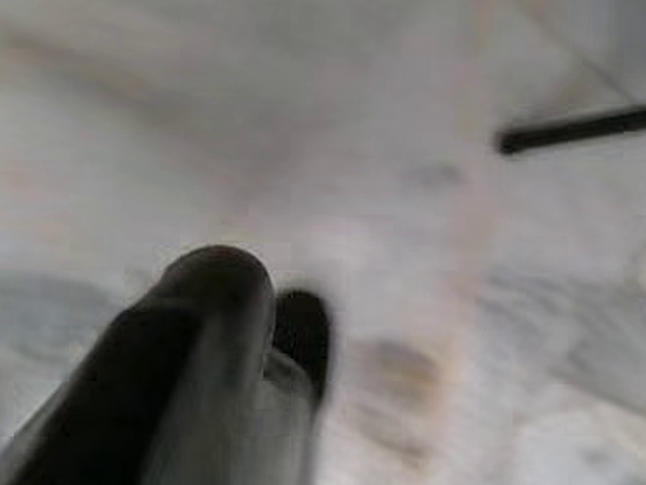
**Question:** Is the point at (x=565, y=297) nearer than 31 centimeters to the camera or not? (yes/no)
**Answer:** No.

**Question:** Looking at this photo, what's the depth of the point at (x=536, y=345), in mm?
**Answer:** Roughly 640 millimeters.

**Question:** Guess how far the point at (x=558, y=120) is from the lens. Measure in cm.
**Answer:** Roughly 64.6 centimeters.

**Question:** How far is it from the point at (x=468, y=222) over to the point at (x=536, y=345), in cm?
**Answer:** Roughly 13.2 centimeters.

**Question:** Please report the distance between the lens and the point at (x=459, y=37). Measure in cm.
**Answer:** Roughly 64.7 centimeters.

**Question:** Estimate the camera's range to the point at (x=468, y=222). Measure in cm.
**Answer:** Roughly 64.3 centimeters.

